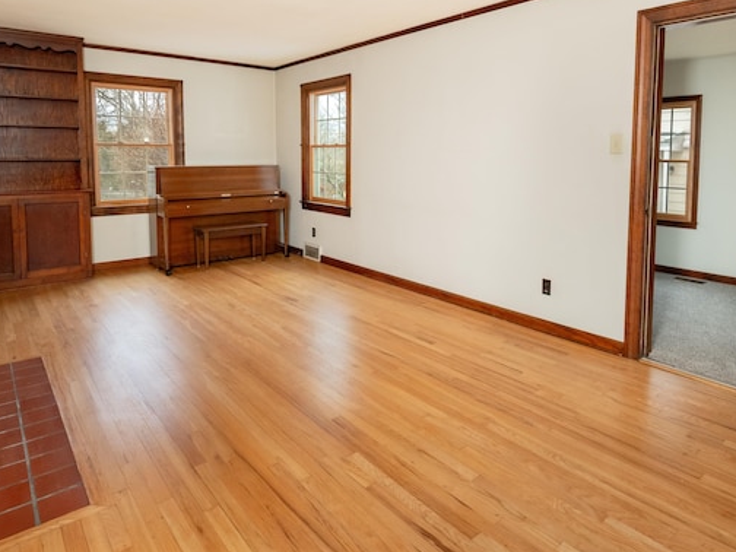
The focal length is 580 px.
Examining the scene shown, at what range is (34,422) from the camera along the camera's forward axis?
8.75 ft

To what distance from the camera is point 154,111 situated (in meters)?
6.37

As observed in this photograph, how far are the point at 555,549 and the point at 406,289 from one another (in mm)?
3660

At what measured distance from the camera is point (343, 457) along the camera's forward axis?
7.68ft

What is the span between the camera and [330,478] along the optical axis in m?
2.19

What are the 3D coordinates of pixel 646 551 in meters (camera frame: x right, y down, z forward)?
(0.86, 0.86, 1.77)

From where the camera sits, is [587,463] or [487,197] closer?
[587,463]

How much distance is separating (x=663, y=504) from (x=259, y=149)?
6.13 m

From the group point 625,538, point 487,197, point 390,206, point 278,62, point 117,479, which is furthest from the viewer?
point 278,62

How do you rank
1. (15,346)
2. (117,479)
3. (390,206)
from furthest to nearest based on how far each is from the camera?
(390,206) → (15,346) → (117,479)

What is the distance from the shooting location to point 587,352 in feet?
11.9

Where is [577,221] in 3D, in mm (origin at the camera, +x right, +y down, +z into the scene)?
(1381, -360, 3782)

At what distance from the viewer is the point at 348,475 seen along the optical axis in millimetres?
2210

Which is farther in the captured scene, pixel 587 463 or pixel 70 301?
pixel 70 301

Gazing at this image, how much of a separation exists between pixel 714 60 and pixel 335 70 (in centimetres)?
374

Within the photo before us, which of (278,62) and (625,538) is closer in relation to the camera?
(625,538)

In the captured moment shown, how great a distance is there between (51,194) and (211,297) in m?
1.88

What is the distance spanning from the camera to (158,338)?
3.91m

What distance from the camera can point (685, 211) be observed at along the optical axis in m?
5.97

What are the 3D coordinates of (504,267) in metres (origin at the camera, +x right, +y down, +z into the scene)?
(1.03, -0.06, 4.34)

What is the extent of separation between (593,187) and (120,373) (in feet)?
10.1

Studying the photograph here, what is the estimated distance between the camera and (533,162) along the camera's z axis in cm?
403

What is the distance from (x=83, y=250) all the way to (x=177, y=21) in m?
2.39
